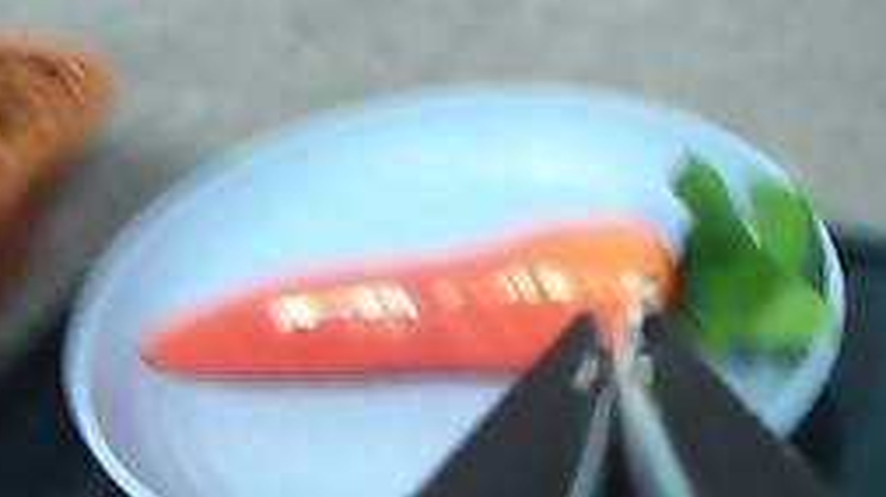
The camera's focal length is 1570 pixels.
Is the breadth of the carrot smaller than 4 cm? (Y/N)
Y

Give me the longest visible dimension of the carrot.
13.4 cm

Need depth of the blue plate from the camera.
39.5 cm

